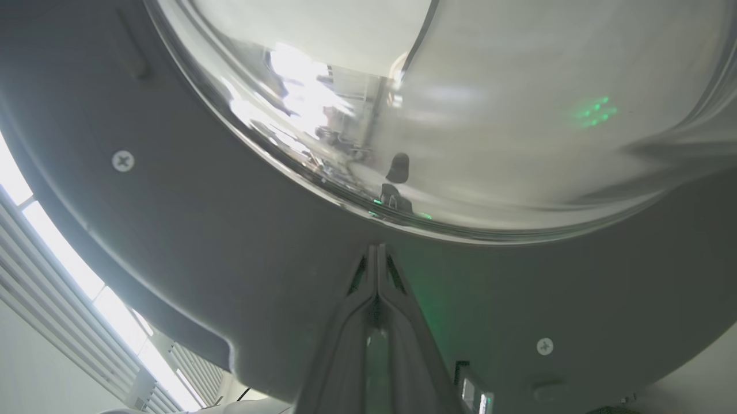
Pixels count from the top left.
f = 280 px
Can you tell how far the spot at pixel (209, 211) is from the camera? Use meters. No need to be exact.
0.10 m
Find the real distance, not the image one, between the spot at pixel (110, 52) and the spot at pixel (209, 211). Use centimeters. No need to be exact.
6 cm
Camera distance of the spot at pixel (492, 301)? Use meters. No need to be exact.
0.10 m
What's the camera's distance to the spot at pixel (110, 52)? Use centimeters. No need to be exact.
9 cm
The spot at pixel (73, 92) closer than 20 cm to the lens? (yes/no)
yes
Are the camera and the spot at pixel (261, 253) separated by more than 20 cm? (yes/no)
no
